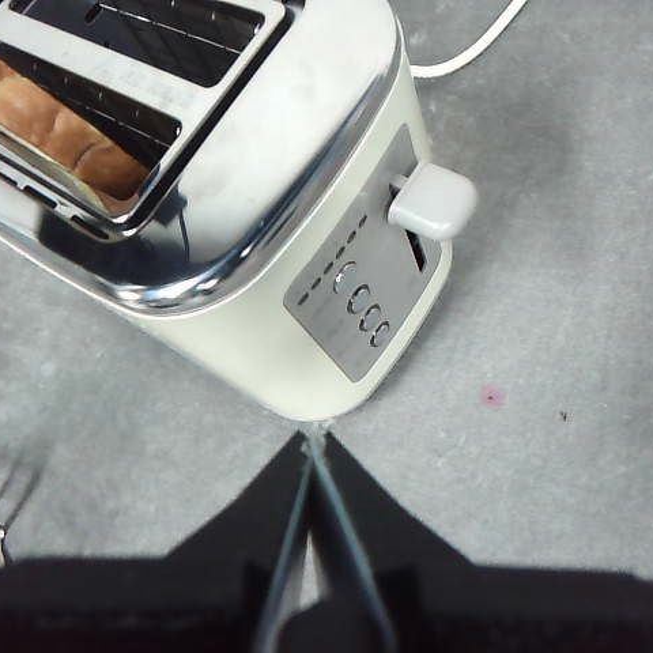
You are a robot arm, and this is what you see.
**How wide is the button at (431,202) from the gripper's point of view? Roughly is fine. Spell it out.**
three centimetres

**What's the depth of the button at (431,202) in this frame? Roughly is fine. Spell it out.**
twenty-four centimetres

